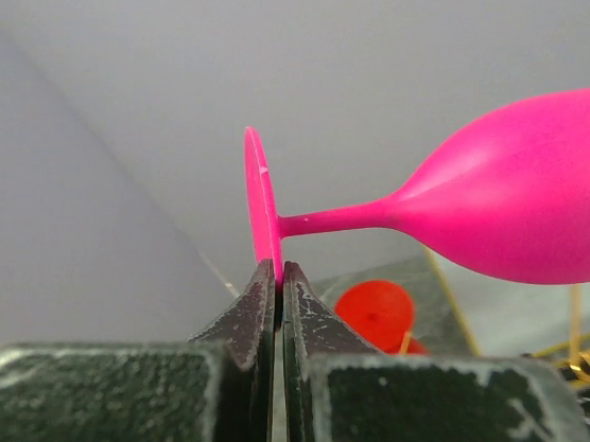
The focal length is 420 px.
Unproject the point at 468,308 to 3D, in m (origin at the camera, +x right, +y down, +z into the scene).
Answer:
(0.242, 0.123, 0.585)

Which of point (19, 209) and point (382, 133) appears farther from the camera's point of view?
point (382, 133)

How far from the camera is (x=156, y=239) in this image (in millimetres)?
638

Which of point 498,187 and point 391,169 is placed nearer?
point 498,187

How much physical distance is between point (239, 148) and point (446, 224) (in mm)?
485

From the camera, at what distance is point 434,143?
60.3cm

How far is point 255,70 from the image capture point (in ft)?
1.704

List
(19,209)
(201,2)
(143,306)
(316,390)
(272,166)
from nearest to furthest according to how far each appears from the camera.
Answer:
(316,390) < (19,209) < (201,2) < (143,306) < (272,166)

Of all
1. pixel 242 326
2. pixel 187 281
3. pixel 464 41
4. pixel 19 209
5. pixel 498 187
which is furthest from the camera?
pixel 187 281

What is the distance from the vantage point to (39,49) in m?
0.484

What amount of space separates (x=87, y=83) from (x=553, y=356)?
28.14 inches

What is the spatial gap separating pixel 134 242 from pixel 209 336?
54.4cm

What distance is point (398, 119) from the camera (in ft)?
1.883

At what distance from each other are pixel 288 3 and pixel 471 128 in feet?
1.252

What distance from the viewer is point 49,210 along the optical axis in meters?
0.458

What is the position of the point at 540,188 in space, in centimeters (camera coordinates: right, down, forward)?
(8.1, -1.1, 13.7)

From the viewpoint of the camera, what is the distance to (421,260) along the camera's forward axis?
762 mm

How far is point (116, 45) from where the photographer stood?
48.7 cm

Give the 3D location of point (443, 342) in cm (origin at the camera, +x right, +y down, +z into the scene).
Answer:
(22.8, 18.8, 64.4)

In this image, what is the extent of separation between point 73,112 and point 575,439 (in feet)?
2.018

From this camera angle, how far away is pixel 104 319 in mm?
493

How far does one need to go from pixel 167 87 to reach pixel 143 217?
0.202 m

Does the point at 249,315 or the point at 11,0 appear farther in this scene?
the point at 11,0
